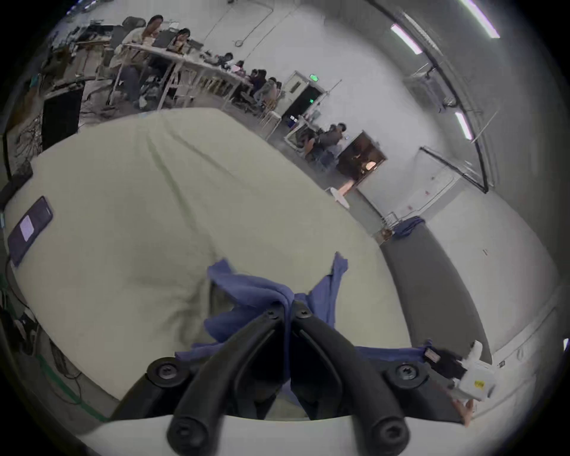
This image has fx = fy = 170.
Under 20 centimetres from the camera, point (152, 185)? no
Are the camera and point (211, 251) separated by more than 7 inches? yes
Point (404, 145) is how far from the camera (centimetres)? approx. 554.6 centimetres
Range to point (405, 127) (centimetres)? approx. 507.1 centimetres
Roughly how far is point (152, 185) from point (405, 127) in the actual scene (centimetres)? approx. 827.2 centimetres
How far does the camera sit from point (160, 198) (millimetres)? approx. 360 millimetres
